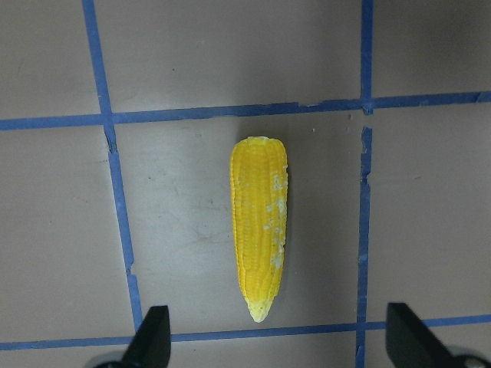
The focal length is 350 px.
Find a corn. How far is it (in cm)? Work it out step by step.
Location: (258, 160)
Edge pixels: (233, 229), (285, 229)
Size in the image = 285 − 233 = 52 px
Actual size ≈ 4.7 cm
Depth = focal length × actual size / size in the image = 350 × 4.7 / 52 = 31.6 cm
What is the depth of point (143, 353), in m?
0.112
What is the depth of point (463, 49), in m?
0.314
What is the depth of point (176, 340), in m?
0.390
